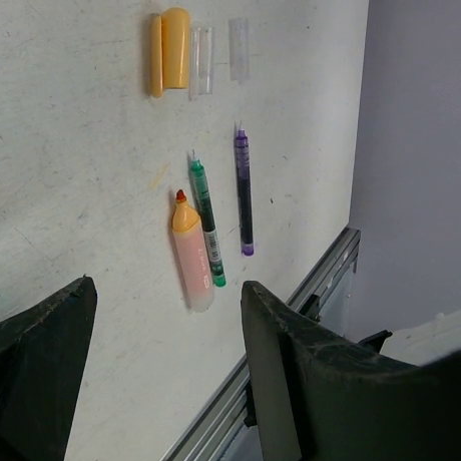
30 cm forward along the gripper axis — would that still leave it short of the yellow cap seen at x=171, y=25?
no
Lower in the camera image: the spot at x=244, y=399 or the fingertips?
the spot at x=244, y=399
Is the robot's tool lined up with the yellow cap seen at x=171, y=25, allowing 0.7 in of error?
no
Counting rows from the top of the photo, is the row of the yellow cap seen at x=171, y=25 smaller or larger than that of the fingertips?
smaller
